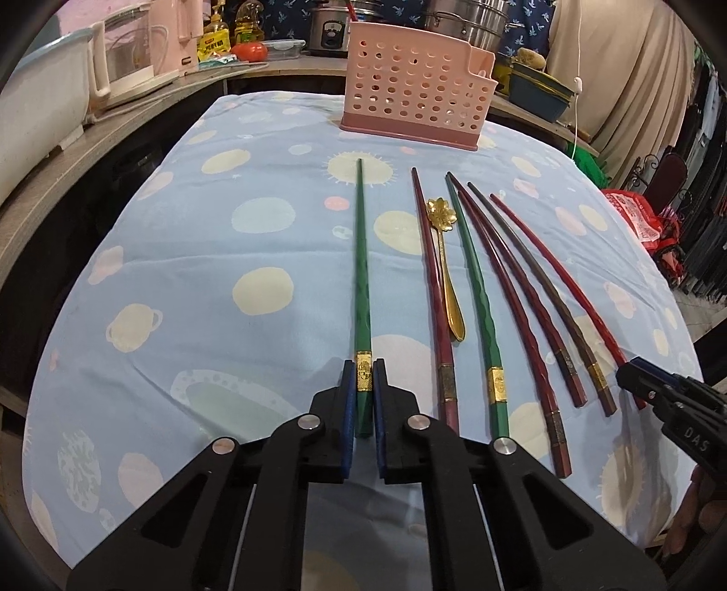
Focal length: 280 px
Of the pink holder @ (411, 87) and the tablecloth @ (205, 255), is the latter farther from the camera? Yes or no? No
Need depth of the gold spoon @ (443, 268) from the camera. Around 17.5cm
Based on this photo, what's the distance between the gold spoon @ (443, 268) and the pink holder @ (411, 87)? Around 23.7cm
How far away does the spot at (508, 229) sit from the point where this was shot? Around 21.0cm
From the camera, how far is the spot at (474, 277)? Around 17.1cm
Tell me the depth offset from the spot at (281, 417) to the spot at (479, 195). Around 12.7cm
